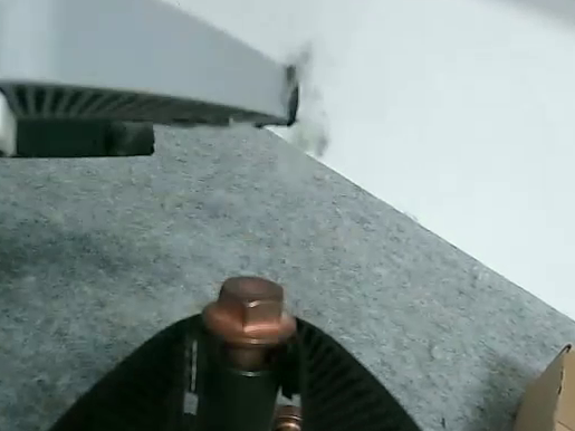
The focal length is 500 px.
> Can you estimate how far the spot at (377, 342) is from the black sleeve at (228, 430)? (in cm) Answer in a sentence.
It's about 23.5 centimetres.
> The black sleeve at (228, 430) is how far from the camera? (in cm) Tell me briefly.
Looks like 11.9 centimetres.
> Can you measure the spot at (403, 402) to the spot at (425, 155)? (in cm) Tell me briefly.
Looks like 26.6 centimetres.
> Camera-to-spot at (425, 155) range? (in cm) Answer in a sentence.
The depth is 49.5 centimetres.
